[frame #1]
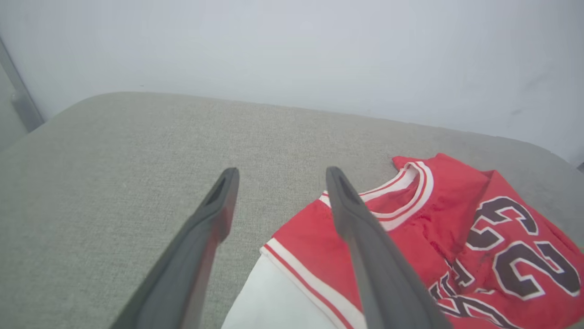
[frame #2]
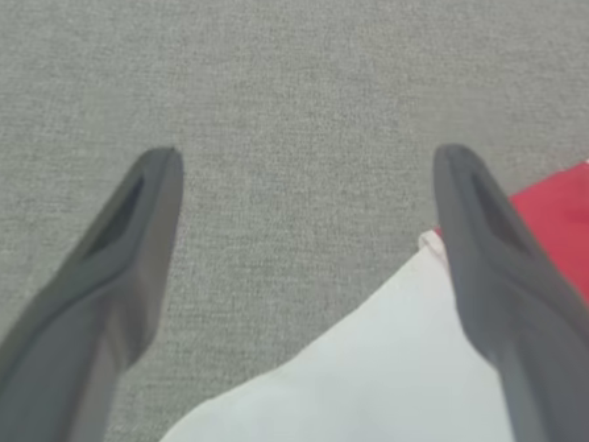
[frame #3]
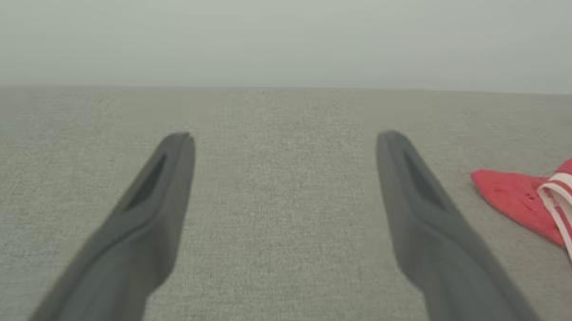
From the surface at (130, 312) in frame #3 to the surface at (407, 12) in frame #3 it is sixty-one centimetres.
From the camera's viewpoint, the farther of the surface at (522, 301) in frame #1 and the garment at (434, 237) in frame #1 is the garment at (434, 237) in frame #1.
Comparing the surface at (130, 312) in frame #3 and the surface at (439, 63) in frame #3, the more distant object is the surface at (439, 63) in frame #3.
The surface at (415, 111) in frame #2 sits twenty-seven centimetres from the camera.
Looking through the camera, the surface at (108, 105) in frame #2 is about twenty-seven centimetres away.
